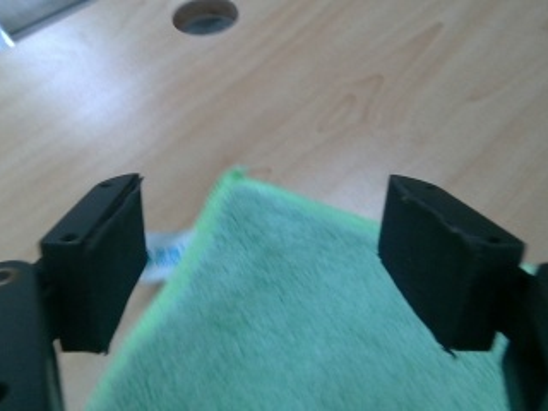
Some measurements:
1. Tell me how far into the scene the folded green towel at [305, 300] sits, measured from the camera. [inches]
6.3 in.
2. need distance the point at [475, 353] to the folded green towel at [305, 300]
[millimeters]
67 mm.
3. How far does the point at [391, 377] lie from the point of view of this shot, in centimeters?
14.6 cm.
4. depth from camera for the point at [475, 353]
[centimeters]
15.1 cm.
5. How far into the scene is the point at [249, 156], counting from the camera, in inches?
7.9 in.
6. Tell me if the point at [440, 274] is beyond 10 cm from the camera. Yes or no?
No.
